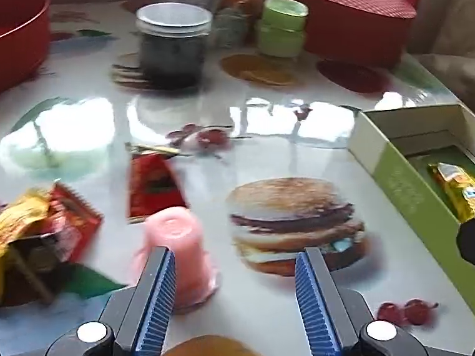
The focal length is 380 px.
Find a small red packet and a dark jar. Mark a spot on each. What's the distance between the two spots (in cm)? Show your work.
Small red packet: at (152, 182), depth ≈ 24.2 cm
Dark jar: at (173, 45), depth ≈ 33.8 cm
Gap across the image ≈ 12.0 cm
Depth gap = 33.8 - 24.2 = 9.6 cm
Distance = sqrt(gap across the image^2 + depth gap^2) = sqrt(12.0^2 + 9.6^2) = 15.4 cm
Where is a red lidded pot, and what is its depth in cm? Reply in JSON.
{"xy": [344, 23], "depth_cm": 42.6}
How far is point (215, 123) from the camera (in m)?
0.318
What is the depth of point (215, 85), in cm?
36.5
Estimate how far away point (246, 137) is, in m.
0.311
